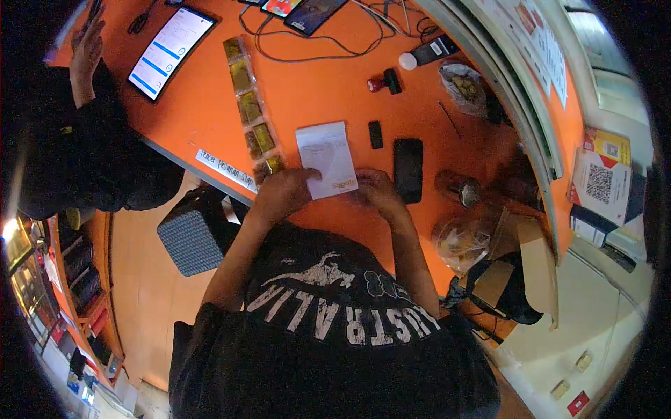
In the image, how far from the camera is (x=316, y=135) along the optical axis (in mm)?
440

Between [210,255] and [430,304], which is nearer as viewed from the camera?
[430,304]

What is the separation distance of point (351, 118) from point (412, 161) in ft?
0.61

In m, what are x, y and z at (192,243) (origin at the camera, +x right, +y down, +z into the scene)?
(-0.602, 0.122, 0.765)

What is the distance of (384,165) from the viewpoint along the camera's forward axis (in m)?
0.49

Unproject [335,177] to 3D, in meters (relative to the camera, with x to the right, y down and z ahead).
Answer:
(0.004, -0.079, 0.460)

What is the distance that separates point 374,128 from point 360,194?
159 mm

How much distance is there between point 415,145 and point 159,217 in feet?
5.86

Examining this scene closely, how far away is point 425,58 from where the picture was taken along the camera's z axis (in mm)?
399

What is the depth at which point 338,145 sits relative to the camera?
17.65 inches

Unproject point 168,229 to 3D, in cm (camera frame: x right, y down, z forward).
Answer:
(-70.4, 6.2, 71.5)

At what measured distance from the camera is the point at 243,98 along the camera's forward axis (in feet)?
1.21

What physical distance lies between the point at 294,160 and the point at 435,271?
58.1 centimetres

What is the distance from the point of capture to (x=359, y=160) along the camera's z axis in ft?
1.57

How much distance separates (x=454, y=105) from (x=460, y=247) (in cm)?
38.1

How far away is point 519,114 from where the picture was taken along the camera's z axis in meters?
0.18

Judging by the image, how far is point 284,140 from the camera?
437mm

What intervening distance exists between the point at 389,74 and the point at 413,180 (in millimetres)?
274

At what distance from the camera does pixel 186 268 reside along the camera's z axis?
79.2 centimetres
